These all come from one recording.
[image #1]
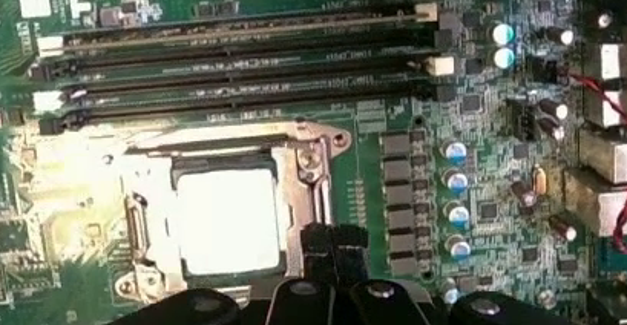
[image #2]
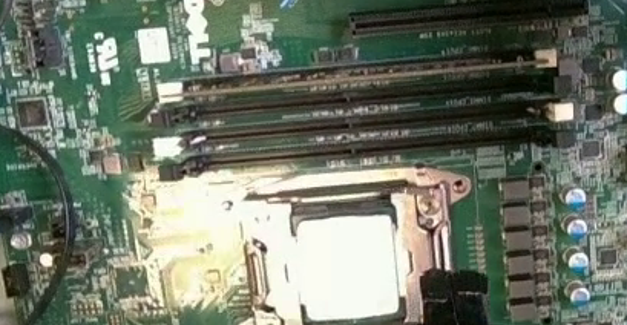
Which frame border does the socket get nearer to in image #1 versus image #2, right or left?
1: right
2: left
2: left
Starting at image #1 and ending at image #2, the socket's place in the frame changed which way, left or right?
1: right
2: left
1: right
